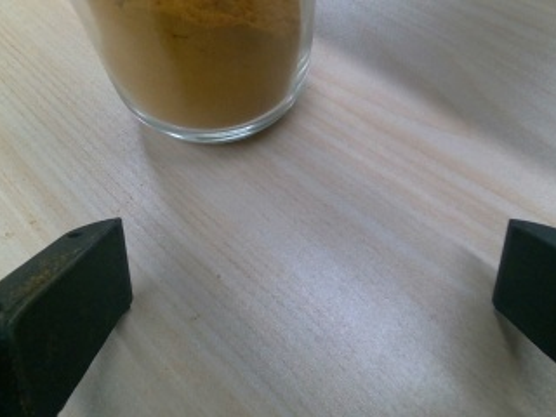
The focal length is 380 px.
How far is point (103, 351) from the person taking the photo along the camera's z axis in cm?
10.9

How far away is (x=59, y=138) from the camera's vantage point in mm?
143

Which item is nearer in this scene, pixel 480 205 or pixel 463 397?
pixel 463 397

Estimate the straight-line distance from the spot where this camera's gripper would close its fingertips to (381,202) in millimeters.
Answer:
35

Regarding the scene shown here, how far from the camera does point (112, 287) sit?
0.267 ft

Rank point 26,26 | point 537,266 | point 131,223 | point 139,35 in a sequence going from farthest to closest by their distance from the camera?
point 26,26 > point 131,223 > point 139,35 > point 537,266

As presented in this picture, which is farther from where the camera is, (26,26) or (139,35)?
(26,26)

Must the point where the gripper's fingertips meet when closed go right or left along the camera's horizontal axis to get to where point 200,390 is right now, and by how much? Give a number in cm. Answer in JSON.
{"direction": "left", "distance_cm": 3.1}

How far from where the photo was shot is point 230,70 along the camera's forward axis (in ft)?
0.383

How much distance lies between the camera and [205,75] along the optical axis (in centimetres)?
11.6

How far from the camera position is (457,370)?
0.358 feet

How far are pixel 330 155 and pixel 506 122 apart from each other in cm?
7.2

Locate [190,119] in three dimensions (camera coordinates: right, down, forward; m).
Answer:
(-0.031, -0.031, 0.132)

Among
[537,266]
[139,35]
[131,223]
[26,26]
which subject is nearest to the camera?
[537,266]

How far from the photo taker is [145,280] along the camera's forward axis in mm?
120

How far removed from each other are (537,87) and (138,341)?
0.179 m

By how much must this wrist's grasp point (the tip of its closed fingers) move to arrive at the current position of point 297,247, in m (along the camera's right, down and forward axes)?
(-0.002, 0.007, 0.013)

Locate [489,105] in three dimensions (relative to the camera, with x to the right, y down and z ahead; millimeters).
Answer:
(85, -41, 151)

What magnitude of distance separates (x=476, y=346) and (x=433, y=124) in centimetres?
8.2

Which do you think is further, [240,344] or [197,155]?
[197,155]

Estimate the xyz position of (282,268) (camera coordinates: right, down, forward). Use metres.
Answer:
(0.001, 0.019, 0.122)

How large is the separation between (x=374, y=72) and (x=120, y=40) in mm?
99

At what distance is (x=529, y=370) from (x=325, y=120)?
0.105 m

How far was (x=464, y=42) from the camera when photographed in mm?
165

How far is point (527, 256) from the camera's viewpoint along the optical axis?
0.082 metres

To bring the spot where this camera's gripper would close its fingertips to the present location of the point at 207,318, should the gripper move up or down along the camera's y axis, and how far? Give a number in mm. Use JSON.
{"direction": "down", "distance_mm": 27}

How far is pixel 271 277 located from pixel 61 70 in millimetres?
125
